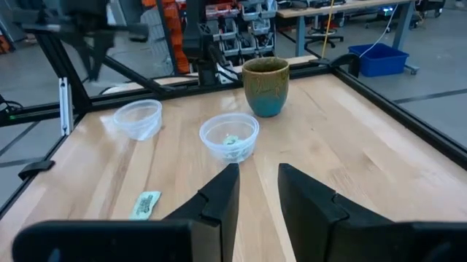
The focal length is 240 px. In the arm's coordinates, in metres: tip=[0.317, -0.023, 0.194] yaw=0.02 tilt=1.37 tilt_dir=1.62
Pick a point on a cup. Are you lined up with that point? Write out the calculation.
Cup: pixel (270, 77)
Going straight down, the gripper lands: below the picture
Offset right in the picture ~ 0.046 m
Offset up in the picture ~ 0.363 m
Picture right, in the arm's axes = (cos(yaw), sin(yaw)) = (cos(0.02), sin(0.02)) = (1.000, 0.020)
Picture up, in the arm's axes = (-sin(yaw), cos(yaw)) = (-0.020, 1.000)
Move = offset right * picture right + offset up * picture up = 0.046 * (1.000, 0.020) + 0.363 * (-0.020, 1.000) = (0.039, 0.364) m
Target = tip + move = (0.317, -0.023) + (0.039, 0.364) = (0.356, 0.341) m
Length of the move = sqrt(0.039**2 + 0.364**2) = 0.366 m
Lined up (within 0.02 m)? 0.366 >= 0.02, so no
